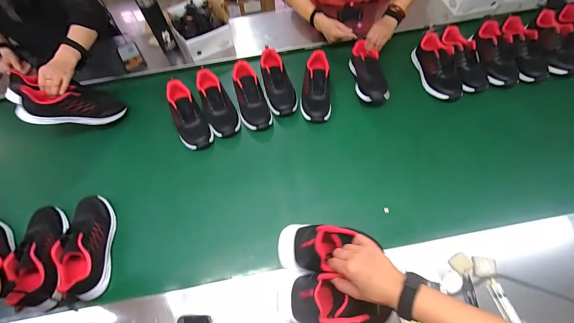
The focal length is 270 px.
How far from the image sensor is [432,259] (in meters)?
0.658

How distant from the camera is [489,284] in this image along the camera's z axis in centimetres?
60.7

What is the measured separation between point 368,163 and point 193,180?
1.739 feet

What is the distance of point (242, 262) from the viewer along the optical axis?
694 mm

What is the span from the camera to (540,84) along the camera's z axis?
3.002 feet

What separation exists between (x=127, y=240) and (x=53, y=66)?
575 millimetres

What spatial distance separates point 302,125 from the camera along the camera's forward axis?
87.3cm

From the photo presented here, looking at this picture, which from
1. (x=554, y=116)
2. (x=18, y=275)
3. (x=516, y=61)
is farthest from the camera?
(x=554, y=116)

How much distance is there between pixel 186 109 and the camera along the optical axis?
2.800 ft

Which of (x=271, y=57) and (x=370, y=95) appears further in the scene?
(x=271, y=57)

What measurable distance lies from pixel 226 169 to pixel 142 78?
1.939ft

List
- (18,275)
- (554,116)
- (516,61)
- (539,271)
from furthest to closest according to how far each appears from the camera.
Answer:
(554,116), (516,61), (539,271), (18,275)

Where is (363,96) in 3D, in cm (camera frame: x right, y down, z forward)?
(24.4, -20.8, 85.9)

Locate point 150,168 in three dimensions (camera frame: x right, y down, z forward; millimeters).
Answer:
(-443, 21, 867)

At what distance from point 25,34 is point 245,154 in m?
1.025

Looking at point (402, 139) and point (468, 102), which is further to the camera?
point (468, 102)

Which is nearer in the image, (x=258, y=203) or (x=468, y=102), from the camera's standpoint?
(x=258, y=203)

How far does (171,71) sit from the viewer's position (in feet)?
3.640

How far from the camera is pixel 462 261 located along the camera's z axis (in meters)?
0.637

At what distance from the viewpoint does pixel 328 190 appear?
29.90 inches

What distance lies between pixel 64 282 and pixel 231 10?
1657 mm

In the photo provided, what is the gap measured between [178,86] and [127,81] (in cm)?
31.7

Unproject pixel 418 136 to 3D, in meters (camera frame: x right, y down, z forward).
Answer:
(0.405, -0.077, 0.827)
